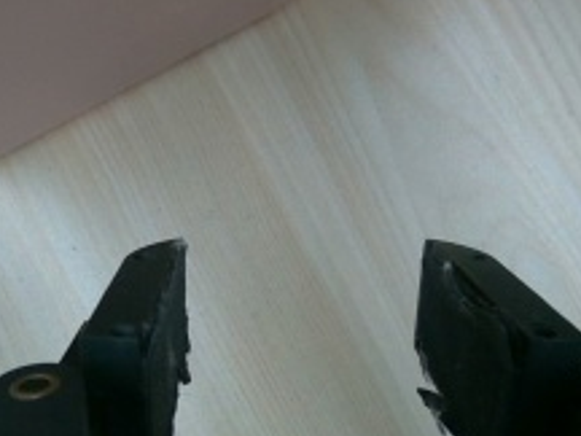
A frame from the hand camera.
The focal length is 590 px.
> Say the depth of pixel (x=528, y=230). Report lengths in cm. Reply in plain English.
The distance between the camera and pixel (x=528, y=230) comes out to 21.7 centimeters.
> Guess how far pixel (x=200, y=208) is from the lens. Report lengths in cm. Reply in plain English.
The distance from the camera to pixel (x=200, y=208) is 20.9 centimeters.
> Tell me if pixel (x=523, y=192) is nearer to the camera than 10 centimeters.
no
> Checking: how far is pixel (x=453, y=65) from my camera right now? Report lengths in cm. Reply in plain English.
Seen from the camera, pixel (x=453, y=65) lies at a depth of 22.0 centimeters.
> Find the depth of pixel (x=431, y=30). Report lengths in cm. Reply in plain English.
Relative to the camera, pixel (x=431, y=30) sits at a depth of 22.1 centimeters.
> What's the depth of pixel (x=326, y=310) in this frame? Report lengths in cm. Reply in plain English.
In this image, the depth of pixel (x=326, y=310) is roughly 20.9 centimeters.
